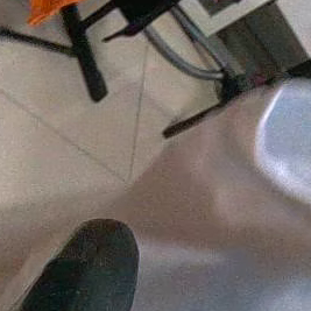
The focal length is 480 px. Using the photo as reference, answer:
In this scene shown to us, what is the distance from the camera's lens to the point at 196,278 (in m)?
0.113

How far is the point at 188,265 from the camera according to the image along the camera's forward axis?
114mm

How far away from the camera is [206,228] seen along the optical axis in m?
0.113

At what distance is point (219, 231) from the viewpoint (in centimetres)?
11.2

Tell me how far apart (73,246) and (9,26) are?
1032 millimetres

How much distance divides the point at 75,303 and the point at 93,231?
2.7 centimetres

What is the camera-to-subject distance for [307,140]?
0.112m

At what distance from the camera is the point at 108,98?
1.209 meters

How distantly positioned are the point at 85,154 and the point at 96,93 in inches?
6.42

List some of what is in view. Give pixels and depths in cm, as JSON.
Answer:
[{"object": "shirt", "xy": [301, 273], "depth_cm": 10.4}]

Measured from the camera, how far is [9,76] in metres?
0.988

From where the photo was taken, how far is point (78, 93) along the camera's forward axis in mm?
1126

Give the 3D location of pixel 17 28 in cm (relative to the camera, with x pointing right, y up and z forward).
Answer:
(-28.8, 26.5, 105.7)

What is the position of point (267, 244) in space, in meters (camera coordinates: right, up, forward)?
(0.026, -0.021, 0.107)
